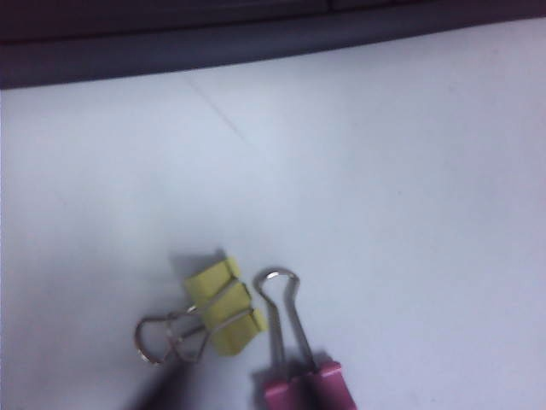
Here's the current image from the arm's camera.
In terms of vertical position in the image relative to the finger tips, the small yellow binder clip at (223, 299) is further up.
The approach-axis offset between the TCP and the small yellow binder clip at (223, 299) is 0.02 m.
